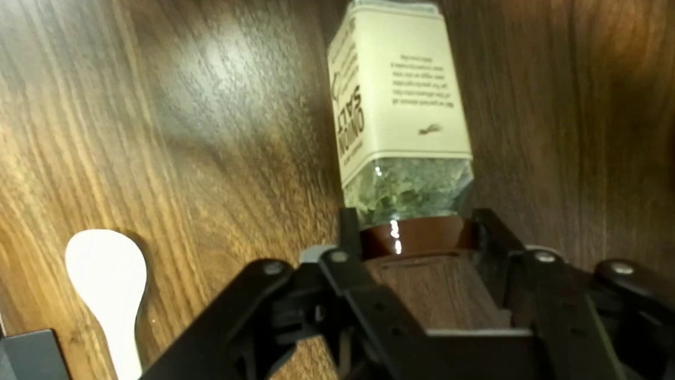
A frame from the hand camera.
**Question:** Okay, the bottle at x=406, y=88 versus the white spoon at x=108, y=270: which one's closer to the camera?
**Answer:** the bottle

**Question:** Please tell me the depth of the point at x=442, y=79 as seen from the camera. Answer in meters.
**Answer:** around 0.164 meters

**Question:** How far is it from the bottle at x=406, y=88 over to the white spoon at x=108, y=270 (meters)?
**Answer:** around 0.172 meters

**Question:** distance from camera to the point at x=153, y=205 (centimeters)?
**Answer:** around 22.3 centimeters

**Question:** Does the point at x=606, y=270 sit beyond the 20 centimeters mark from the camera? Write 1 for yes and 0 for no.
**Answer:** 0

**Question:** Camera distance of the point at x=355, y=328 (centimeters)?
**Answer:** around 9.4 centimeters

